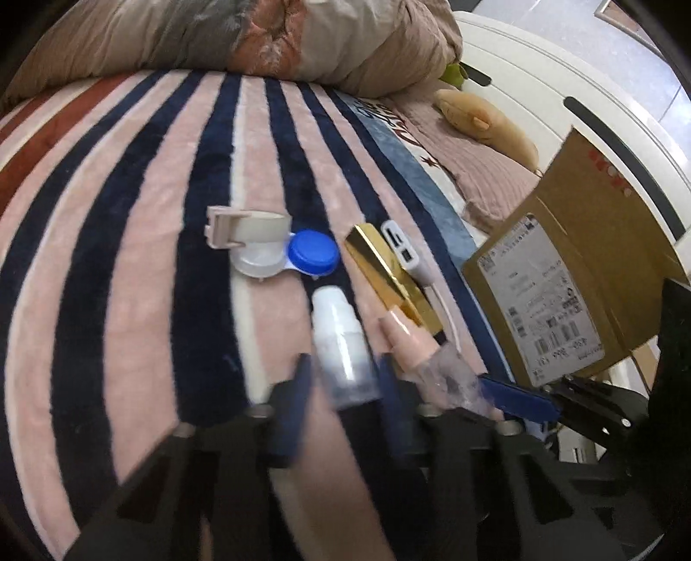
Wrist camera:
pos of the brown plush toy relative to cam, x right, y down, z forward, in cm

(22.4, -31.5, 35.0)

